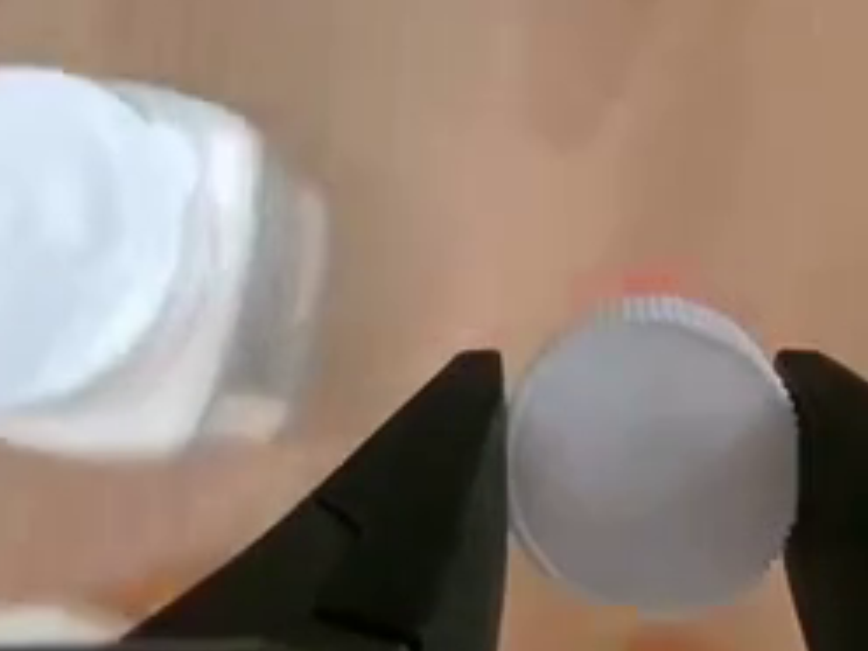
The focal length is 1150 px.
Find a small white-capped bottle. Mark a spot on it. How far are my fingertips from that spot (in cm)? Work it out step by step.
Where the fingertips would meet: at (674, 422), depth ≈ 10.9 cm
Small white-capped bottle: at (649, 449), depth ≈ 9.7 cm
Forward = object depth − fingertip depth = 9.7 − 10.9 = -1.2 cm
Right of the fingertips ≈ -0.3 cm
Down from the fingertips ≈ 0.0 cm
Distance = √(forward² + right² + down²) = √((-1.2)² + (-0.3)² + 0.0²) = 1.2 cm
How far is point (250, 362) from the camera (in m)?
0.173
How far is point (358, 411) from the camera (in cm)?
21.1
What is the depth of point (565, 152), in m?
0.220
